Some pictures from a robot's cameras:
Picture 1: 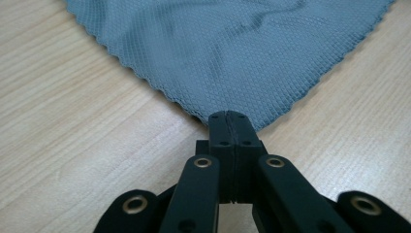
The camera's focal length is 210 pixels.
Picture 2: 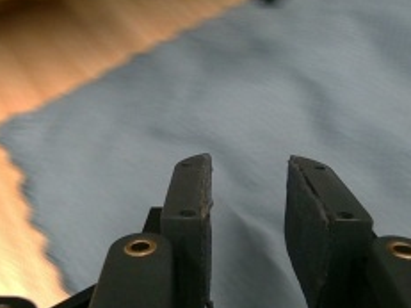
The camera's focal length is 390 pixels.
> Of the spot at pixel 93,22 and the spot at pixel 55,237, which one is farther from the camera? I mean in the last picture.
That would be the spot at pixel 93,22.
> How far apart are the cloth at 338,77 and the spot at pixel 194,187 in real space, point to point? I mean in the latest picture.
approx 11.3 centimetres
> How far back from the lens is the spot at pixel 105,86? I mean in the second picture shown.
Close to 17.2 centimetres.
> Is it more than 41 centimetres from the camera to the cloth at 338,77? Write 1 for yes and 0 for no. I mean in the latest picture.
0
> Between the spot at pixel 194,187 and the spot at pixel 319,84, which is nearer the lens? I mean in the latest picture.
The nearer one is the spot at pixel 194,187.
